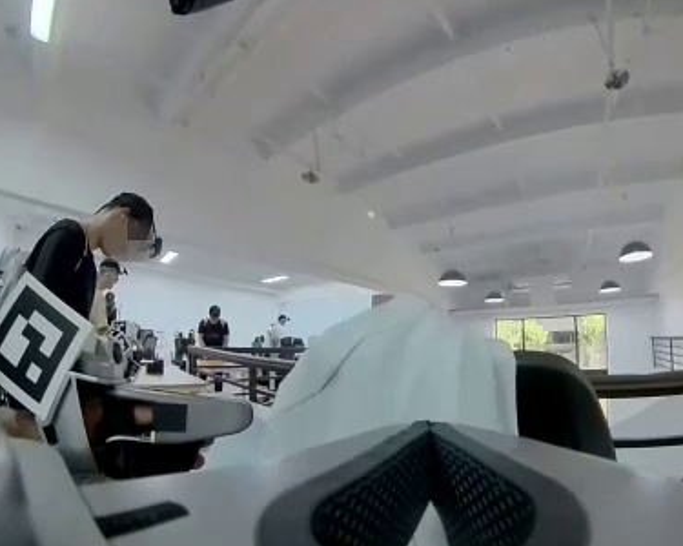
Let me know the depth of the spot at pixel 354,182. Roughly is fine. 4.7 metres
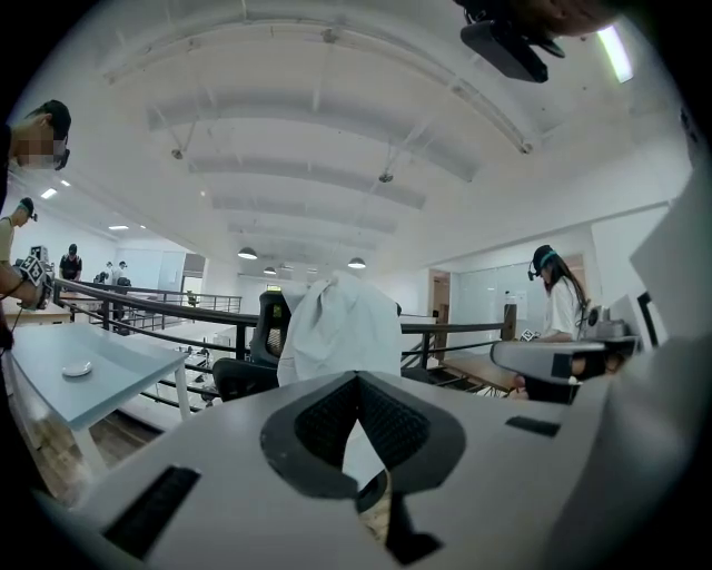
Let me know the depth of the chair @ 272,324. Roughly is fine. 0.3 metres
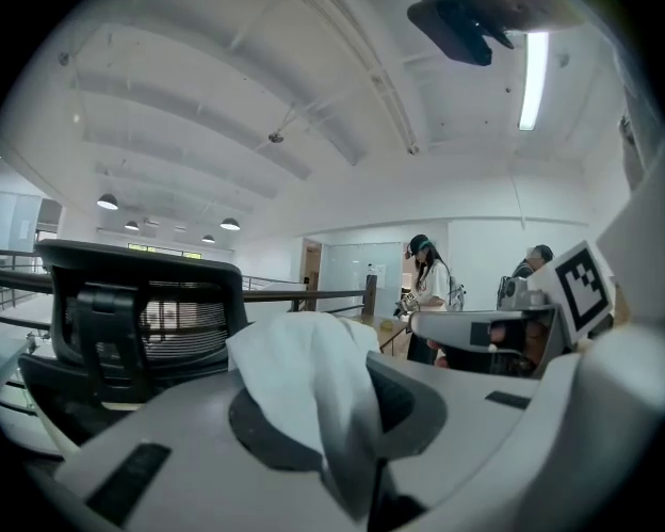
Let me know the depth of the spot at pixel 367,258. Roughly is fine. 4.7 metres
